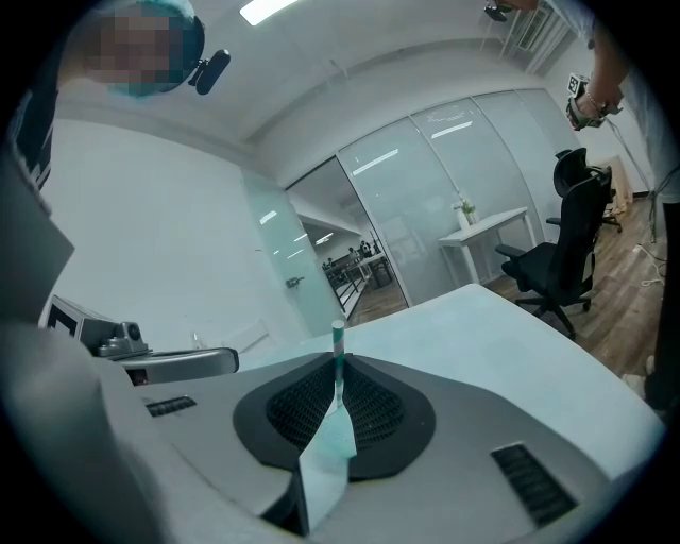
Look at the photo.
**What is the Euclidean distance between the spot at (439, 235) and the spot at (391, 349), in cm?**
The distance is about 176.6 cm.

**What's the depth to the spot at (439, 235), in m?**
Roughly 1.639 m.

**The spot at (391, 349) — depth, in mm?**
Close to 315 mm.

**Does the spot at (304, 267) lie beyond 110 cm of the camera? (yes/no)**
yes

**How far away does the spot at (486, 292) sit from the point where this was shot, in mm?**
Close to 303 mm.

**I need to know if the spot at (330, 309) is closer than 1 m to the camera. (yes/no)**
no

